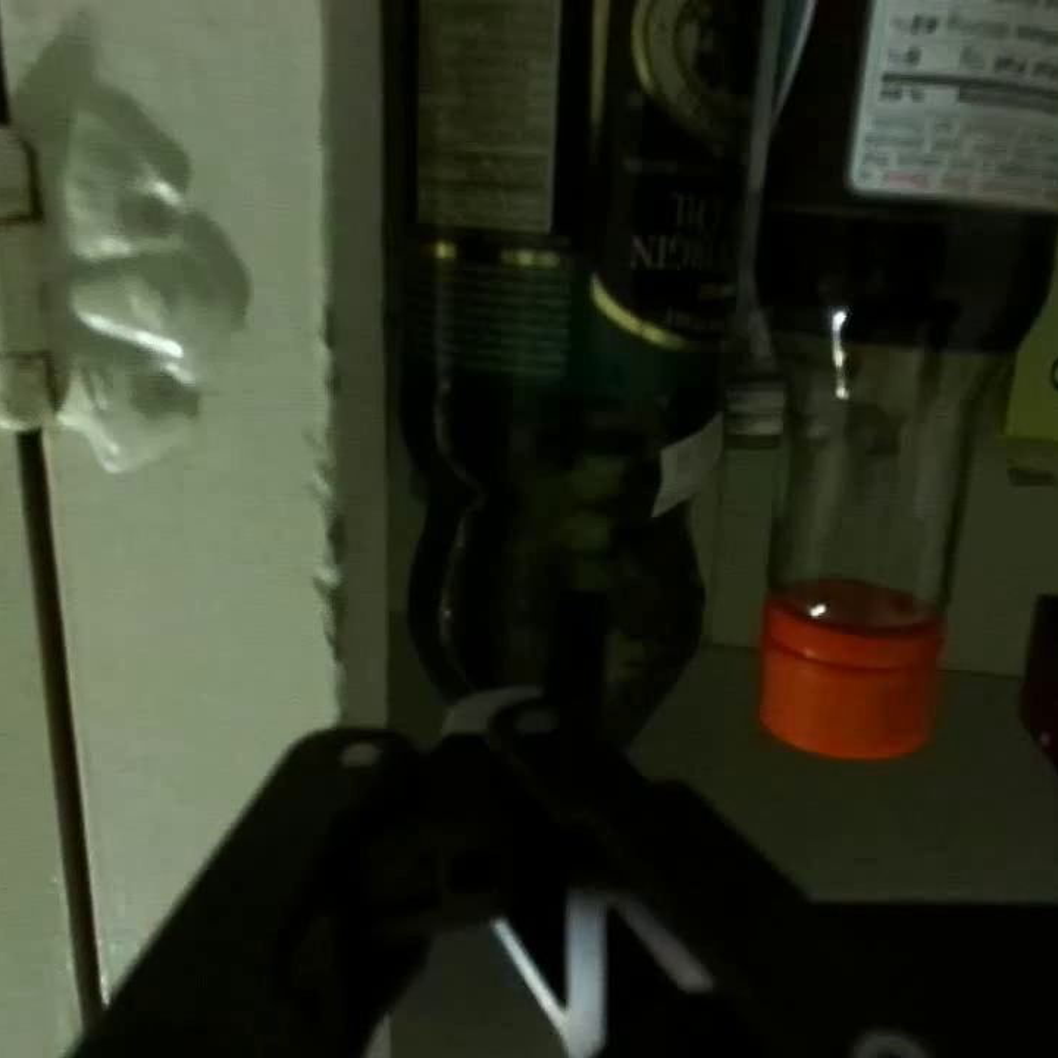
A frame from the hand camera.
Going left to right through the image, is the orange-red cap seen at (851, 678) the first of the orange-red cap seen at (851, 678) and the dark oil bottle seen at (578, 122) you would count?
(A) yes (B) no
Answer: B
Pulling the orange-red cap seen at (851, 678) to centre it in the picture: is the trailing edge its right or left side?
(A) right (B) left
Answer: A
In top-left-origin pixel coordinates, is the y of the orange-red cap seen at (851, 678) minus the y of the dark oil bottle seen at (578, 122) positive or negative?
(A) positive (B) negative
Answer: A
